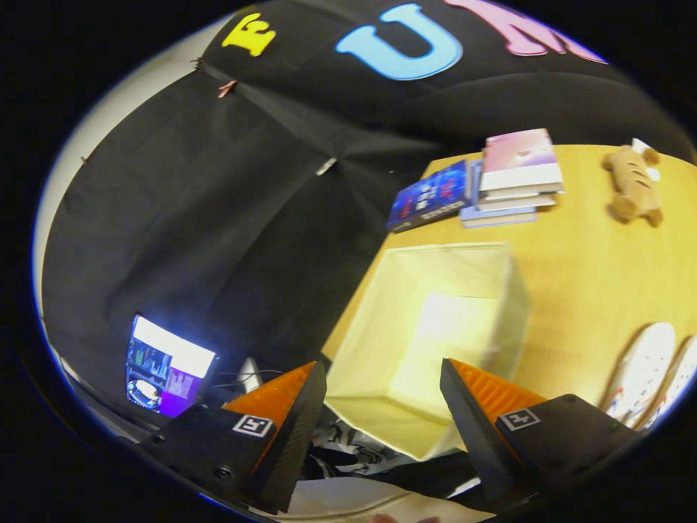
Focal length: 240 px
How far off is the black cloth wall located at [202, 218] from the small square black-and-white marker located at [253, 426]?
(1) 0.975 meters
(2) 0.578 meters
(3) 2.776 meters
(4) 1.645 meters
1

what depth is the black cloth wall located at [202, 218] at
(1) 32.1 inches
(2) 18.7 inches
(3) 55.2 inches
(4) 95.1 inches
1

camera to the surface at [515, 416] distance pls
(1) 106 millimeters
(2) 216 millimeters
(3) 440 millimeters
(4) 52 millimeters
4

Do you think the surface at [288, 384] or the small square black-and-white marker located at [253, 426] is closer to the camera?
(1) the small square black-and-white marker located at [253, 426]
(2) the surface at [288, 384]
1

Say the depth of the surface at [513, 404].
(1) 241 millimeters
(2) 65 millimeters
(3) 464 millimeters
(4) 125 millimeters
2

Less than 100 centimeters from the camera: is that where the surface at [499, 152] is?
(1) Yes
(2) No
1

